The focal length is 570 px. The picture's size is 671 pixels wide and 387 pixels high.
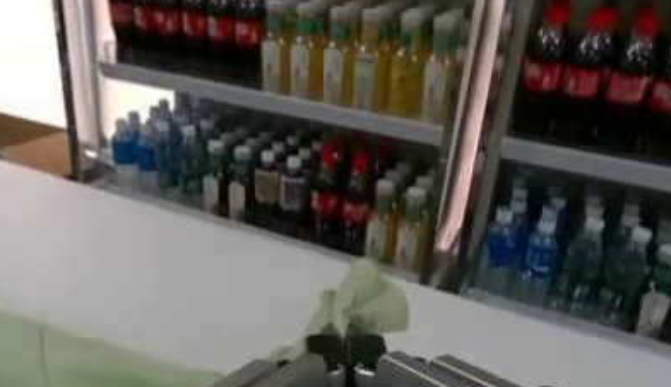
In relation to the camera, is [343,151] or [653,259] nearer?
[653,259]

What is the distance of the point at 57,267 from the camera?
1.427 feet

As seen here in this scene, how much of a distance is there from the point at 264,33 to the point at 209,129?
0.315 meters

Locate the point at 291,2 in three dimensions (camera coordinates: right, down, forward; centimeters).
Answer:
(-9.3, -40.4, 122.4)

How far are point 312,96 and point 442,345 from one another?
909 millimetres

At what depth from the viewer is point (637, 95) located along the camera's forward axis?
3.221 ft

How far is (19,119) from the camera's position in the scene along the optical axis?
238.3 centimetres

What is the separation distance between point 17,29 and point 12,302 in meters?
2.401

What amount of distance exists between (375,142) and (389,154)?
0.144ft

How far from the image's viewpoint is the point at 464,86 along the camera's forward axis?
983 millimetres

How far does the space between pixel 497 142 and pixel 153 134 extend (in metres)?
0.843

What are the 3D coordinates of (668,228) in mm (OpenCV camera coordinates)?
(649, 69, 1106)

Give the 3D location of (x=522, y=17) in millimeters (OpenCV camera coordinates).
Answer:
(327, -305, 1008)

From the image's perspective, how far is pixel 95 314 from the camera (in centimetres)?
38.5

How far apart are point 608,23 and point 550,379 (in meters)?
0.824

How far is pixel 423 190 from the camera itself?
1.198 m

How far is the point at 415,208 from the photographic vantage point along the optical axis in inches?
46.85

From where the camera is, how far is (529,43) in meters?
1.045

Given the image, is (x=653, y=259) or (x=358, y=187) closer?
(x=653, y=259)

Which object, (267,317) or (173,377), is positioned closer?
(173,377)

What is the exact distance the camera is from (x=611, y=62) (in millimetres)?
1009

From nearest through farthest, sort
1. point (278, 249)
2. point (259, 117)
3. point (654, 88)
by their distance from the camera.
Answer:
point (278, 249) < point (654, 88) < point (259, 117)

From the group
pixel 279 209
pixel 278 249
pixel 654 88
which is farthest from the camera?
pixel 279 209
